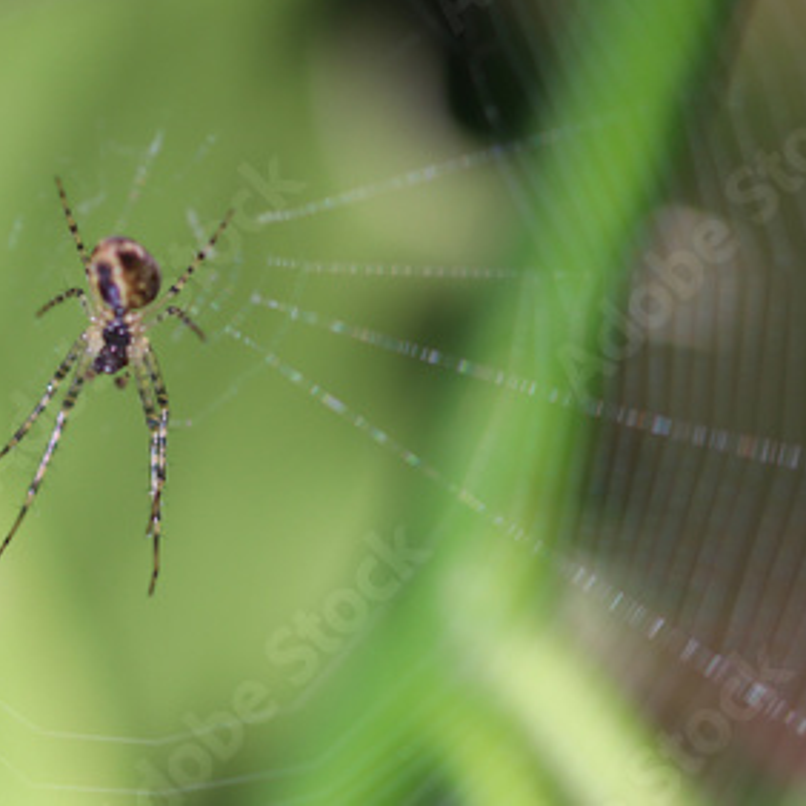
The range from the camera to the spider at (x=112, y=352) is 84 millimetres.
